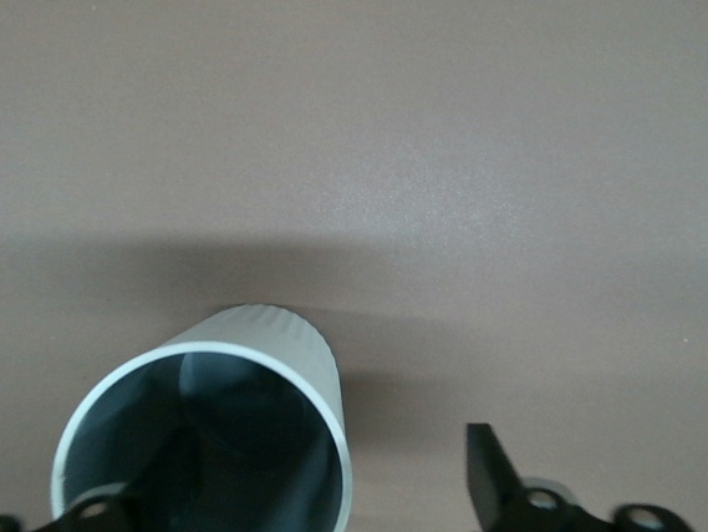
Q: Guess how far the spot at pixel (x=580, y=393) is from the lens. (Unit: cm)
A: about 22.9 cm
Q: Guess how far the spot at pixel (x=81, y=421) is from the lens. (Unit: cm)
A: about 13.6 cm
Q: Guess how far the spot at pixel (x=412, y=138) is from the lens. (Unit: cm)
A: about 21.8 cm
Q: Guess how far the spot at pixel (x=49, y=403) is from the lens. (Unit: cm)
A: about 22.1 cm
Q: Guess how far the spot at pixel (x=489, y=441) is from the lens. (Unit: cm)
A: about 13.4 cm
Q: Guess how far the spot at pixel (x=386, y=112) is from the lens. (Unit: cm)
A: about 21.7 cm
